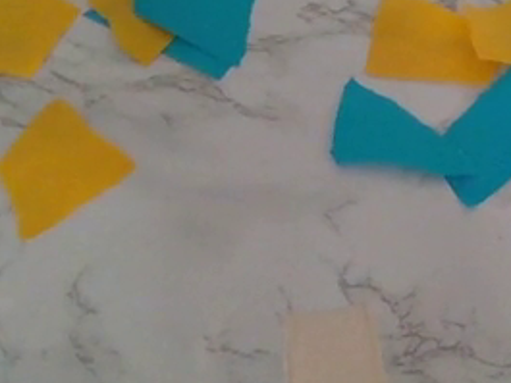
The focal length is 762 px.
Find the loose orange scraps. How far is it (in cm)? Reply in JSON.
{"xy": [58, 162], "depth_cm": 31.1}
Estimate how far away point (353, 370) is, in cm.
9.8
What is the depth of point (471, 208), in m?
0.310
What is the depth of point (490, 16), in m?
0.357
